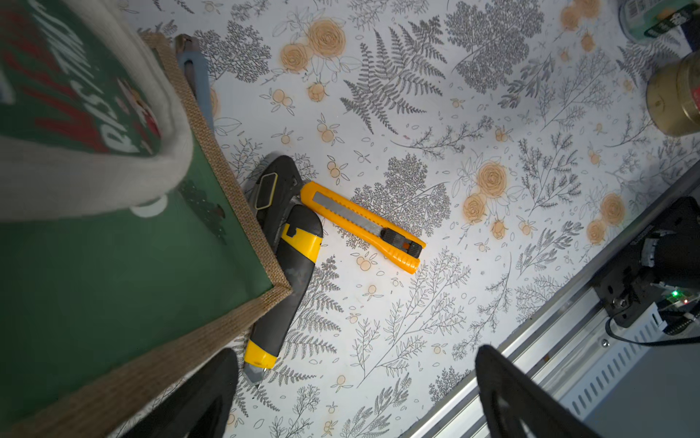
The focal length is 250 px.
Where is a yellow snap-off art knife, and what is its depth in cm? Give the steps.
Pixel: (364, 223)
Edge pixels: (305, 184), (420, 260)
Size in pixels = sqrt((420 - 305)**2 + (260 - 184)**2) = 138 px
Real size ~ 13.8 cm
Depth = focal length * real size / size in pixels = 250 * 13.8 / 138 = 25.0 cm
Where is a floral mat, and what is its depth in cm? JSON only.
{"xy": [530, 265], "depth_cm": 29.7}
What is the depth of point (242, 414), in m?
0.231
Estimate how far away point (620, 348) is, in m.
0.308
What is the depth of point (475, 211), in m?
0.288
